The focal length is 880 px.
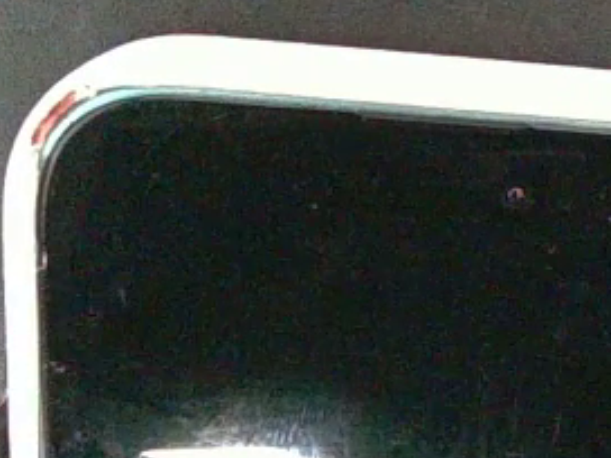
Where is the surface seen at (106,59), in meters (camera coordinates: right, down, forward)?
(-0.018, -0.015, 0.081)

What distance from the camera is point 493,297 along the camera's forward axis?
79 mm

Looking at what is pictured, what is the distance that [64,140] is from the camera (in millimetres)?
80

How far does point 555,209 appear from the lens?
77mm

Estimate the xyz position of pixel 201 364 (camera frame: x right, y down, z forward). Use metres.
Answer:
(-0.009, 0.012, 0.084)

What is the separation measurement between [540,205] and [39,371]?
1.90 inches

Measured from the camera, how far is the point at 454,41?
0.083m

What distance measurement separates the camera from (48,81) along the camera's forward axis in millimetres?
88

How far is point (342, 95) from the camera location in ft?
0.248

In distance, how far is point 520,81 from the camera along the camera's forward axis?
75 mm

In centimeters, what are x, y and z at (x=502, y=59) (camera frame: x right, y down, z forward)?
(1.9, -1.6, 8.3)

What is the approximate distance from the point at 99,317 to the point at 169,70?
2.4cm

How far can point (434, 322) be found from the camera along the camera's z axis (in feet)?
0.264

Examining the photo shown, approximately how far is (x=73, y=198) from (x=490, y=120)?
1.48 inches

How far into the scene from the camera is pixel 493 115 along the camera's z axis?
0.246ft

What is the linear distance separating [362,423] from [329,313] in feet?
0.037

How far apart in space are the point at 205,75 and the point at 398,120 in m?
0.017

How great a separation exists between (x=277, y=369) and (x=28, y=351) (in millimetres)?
23
